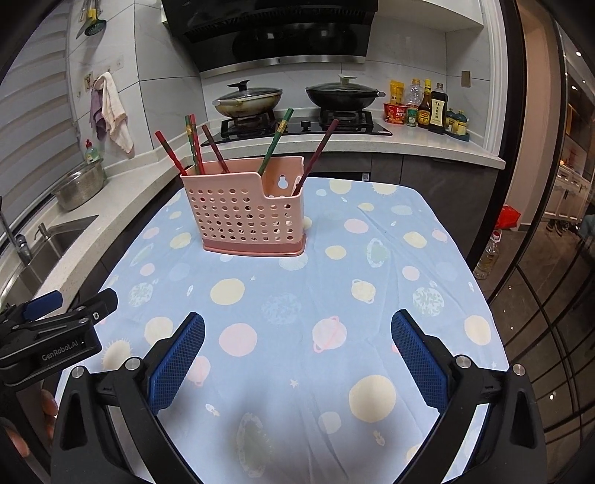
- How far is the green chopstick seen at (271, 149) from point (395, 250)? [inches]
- ~10.1 inches
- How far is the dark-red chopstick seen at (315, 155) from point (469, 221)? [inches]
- ~38.1 inches
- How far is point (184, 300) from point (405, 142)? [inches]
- ~32.1 inches
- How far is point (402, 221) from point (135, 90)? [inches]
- ~38.9 inches
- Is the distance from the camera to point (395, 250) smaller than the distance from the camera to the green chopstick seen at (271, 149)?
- No
